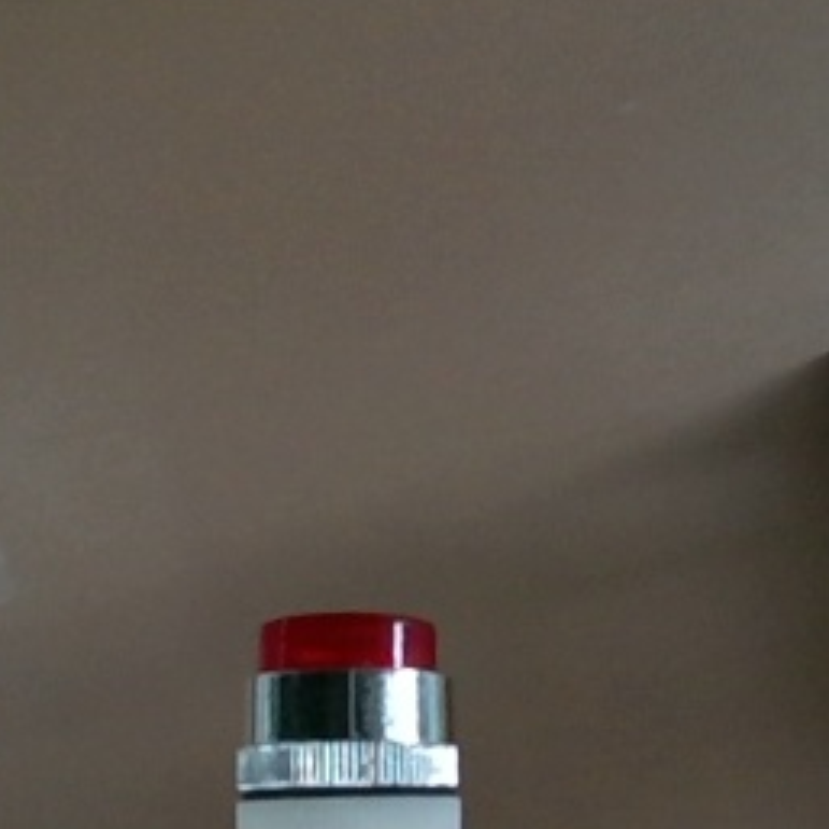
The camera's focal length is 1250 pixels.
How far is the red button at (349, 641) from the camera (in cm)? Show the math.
Real span ≈ 2.2 cm
Opposite edges: (262, 644), (433, 640)
Apparent span = √((433 − 262)² + (644 − 640)²) = 171 px
Distance = focal length × real span / apparent span = 1250 × 2.2 / 171 = 16.1 cm
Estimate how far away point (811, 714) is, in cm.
46.1
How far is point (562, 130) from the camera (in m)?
0.450
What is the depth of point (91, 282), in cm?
48.3
